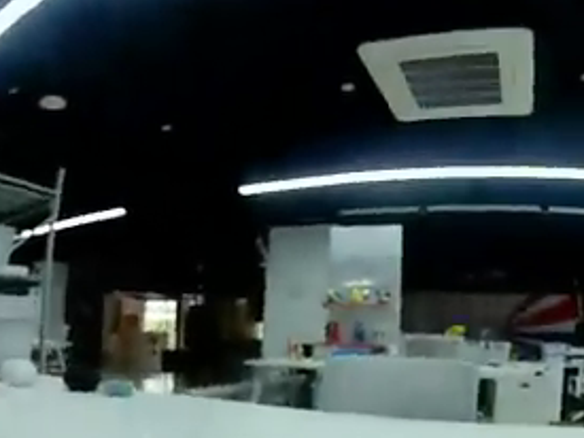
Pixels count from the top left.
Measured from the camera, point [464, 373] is 108.0 centimeters away.
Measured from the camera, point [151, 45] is 259.2 centimeters away.
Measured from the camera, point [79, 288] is 523.0 centimeters away.
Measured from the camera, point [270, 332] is 559.0 centimeters away.
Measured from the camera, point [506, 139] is 327.5 centimeters away.
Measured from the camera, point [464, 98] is 264.7 centimeters away.
